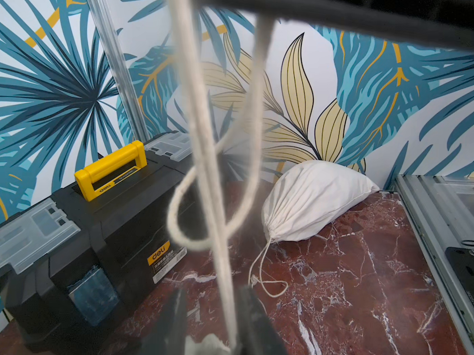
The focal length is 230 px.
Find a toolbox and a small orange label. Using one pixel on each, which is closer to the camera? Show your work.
Toolbox: pixel (84, 253), depth ≈ 31.0 cm
Small orange label: pixel (162, 249), depth ≈ 42.1 cm
Depths: 31.0 < 42.1
Closer to the camera: toolbox
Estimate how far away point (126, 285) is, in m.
0.369
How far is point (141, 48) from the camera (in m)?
0.632
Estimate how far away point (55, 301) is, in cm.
28.5
